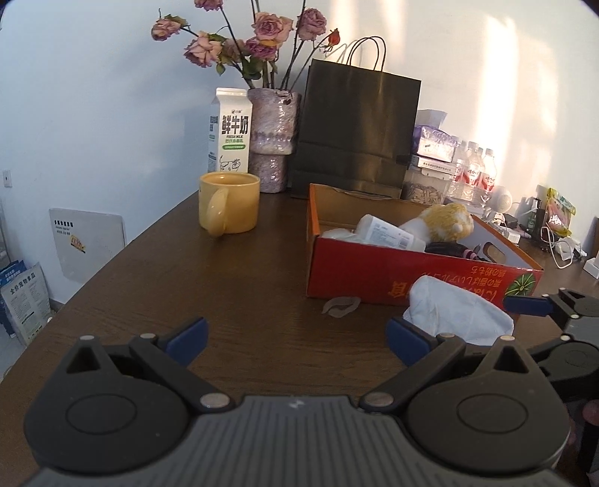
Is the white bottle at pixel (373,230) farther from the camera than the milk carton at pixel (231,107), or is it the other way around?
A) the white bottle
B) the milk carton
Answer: B
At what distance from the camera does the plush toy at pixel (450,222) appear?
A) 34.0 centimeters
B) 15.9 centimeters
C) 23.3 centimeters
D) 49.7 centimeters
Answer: A
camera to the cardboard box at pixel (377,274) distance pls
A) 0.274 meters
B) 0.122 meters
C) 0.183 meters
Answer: A
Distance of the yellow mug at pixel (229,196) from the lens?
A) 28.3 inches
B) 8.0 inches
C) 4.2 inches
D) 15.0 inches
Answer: D
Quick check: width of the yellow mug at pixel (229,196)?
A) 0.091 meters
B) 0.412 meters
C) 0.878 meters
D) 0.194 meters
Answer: A
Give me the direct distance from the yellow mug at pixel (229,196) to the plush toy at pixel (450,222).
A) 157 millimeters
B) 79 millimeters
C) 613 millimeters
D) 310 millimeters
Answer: D
